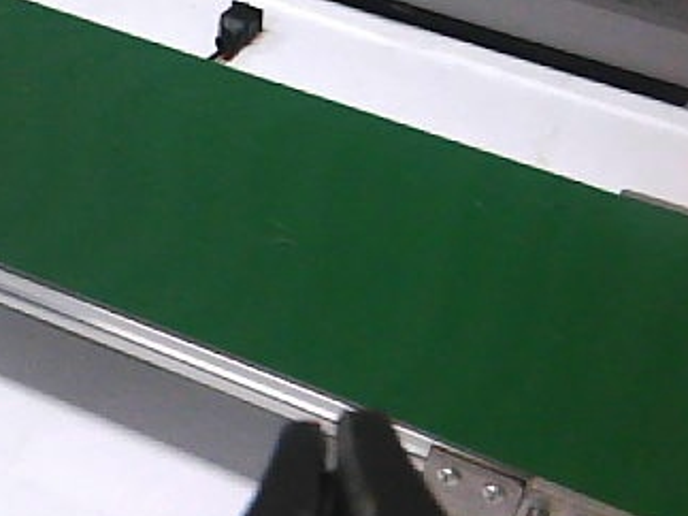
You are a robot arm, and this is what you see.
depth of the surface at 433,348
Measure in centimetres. Depth: 38.1 centimetres.
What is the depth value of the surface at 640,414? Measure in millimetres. It's roughly 369 millimetres from the lens.
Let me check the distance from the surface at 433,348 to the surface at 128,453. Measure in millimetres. That's roughly 132 millimetres.
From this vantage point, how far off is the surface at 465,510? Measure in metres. The surface at 465,510 sits about 0.368 metres away.
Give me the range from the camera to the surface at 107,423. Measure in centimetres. I'd estimate 42.8 centimetres.
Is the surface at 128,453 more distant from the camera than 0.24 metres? yep
